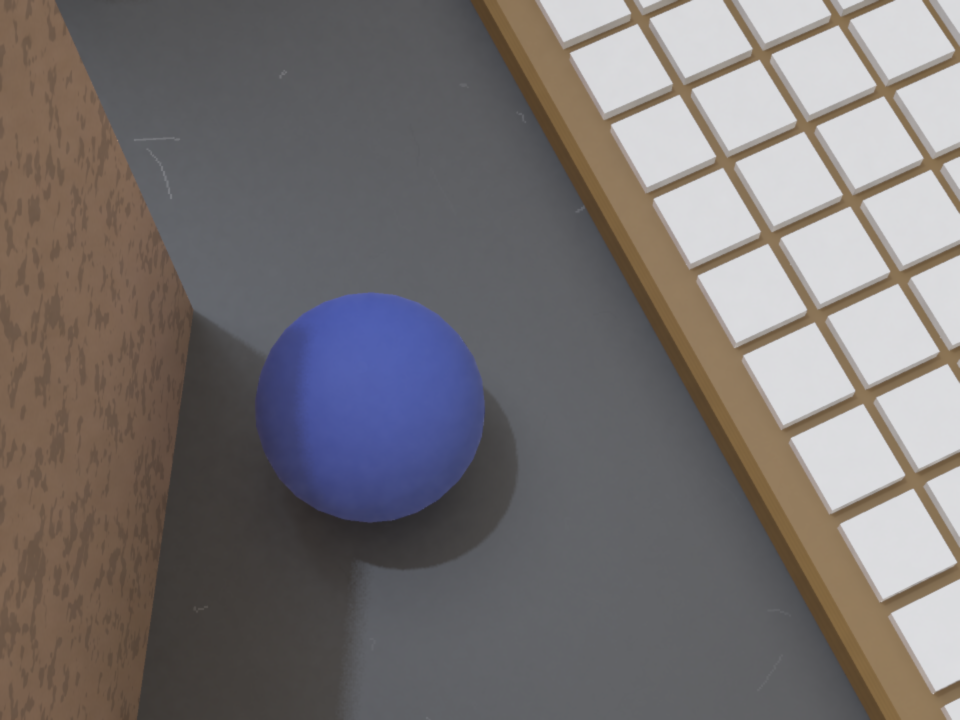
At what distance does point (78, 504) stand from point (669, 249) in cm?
13.3

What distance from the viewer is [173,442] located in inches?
13.73

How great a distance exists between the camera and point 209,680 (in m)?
0.33

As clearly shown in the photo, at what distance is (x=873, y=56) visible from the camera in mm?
361

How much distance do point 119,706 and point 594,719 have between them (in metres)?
0.09

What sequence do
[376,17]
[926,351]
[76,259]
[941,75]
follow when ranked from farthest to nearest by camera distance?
[376,17], [941,75], [926,351], [76,259]

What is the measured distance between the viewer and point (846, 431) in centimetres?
33.1

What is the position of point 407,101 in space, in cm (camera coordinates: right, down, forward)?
(-1.6, -5.7, 37.7)

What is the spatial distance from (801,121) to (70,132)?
16.3 cm

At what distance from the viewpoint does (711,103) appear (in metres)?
0.36

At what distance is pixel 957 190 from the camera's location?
0.35m

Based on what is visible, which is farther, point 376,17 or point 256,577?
point 376,17

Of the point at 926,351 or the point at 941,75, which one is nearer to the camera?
the point at 926,351

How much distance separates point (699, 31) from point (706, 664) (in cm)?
13.2

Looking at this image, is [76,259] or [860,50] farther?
[860,50]

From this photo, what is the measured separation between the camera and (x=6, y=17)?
229mm

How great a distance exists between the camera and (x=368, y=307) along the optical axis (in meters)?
0.32

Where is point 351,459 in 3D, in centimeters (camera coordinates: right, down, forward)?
(-2.3, 1.8, 30.9)

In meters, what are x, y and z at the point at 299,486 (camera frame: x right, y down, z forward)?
(-0.034, 0.024, 0.318)

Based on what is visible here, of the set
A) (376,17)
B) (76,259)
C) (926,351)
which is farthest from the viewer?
(376,17)

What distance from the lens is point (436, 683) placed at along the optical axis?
0.33m

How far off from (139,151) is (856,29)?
156 mm
